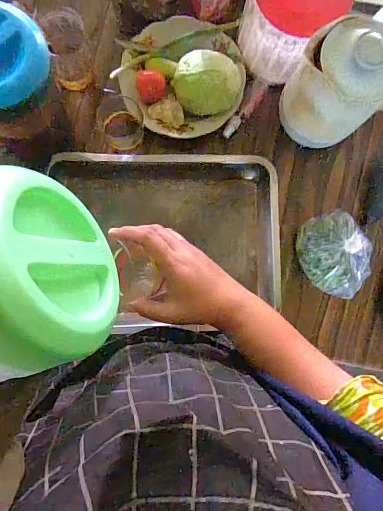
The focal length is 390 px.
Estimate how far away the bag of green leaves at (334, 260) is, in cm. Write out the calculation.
Opposite edges: (335, 209), (335, 297)
Physical size parallel to the image plane ≈ 14.9 cm
Size in pixels = 297 - 209 = 88 px
Depth = focal length * physical size / size in pixels = 390 * 14.9 / 88 = 66.0 cm
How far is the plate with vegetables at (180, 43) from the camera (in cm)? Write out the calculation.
Opposite edges: (109, 77), (245, 77)
Physical size parallel to the image plane ≈ 22.6 cm
Size in pixels = 245 - 109 = 136 px
Depth = focal length * physical size / size in pixels = 390 * 22.6 / 136 = 64.8 cm
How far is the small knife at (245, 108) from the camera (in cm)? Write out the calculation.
Opposite edges: (263, 83), (225, 139)
Physical size parallel to the image plane ≈ 11.7 cm
Size in pixels = sqrt((263 - 225)^2 + (139 - 83)^2) = 68 px
Depth = focal length * physical size / size in pixels = 390 * 11.7 / 68 = 67.1 cm
